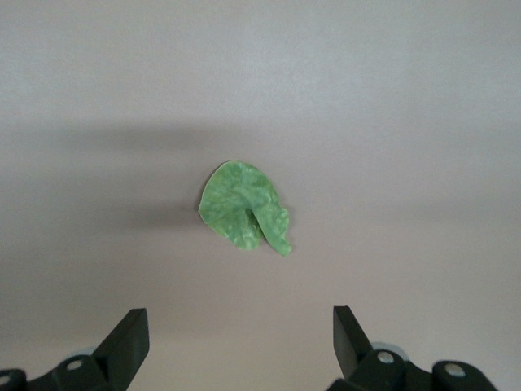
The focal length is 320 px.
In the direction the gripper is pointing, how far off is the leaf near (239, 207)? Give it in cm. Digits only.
23.9
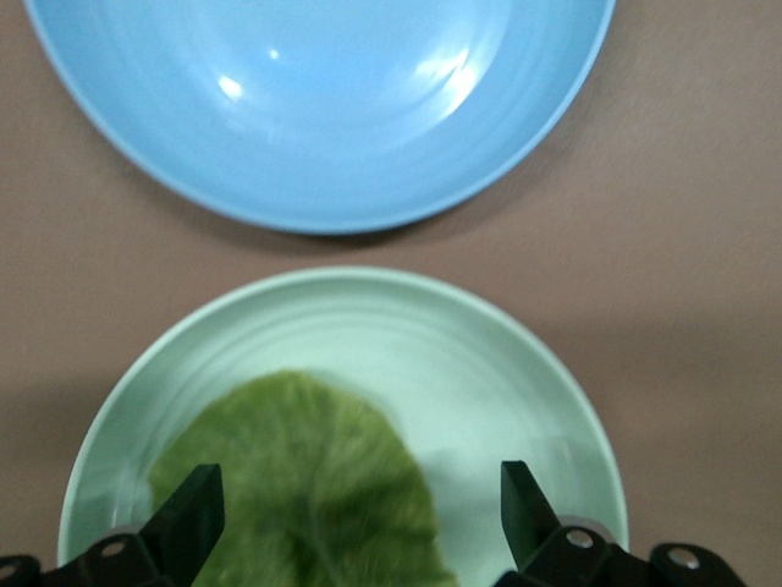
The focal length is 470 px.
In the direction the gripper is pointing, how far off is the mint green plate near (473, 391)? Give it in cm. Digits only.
1.7
